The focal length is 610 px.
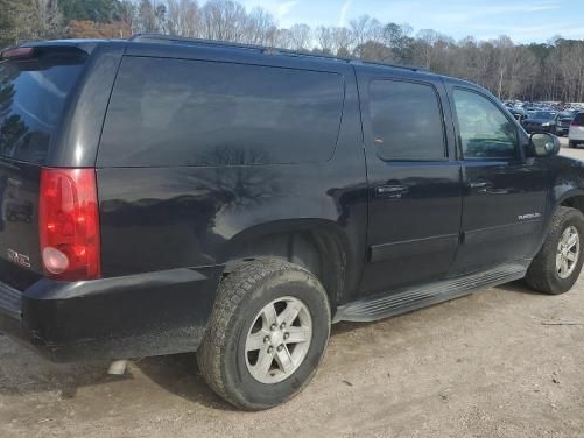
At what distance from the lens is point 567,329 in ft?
16.2

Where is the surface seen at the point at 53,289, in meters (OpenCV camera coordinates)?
(-1.07, 0.32, 2.69)

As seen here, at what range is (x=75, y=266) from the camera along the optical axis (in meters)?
2.70

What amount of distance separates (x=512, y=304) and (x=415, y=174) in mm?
2059

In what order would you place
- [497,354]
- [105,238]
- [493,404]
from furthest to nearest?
[497,354] → [493,404] → [105,238]

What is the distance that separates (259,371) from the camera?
3350mm

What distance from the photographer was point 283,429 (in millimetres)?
3270

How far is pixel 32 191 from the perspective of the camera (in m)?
2.73

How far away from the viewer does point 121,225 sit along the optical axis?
276 cm

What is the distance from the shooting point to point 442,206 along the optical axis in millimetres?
4259

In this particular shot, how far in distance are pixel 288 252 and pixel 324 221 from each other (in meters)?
0.29

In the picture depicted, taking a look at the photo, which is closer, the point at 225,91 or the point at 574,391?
the point at 225,91

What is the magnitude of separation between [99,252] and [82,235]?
0.11 m

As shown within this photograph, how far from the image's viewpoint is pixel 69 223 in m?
2.66

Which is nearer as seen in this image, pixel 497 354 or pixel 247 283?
pixel 247 283

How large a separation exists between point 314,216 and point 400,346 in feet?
4.91

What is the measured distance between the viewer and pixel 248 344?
3291 millimetres

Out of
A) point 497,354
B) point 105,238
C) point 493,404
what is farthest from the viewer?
point 497,354

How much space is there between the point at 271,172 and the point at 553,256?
3.38 meters

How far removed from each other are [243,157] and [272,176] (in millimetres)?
201

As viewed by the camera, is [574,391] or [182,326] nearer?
[182,326]

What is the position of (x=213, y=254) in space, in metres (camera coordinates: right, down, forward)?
(-0.40, 0.18, 3.06)

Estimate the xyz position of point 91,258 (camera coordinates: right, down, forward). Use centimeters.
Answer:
(-91, 18, 271)
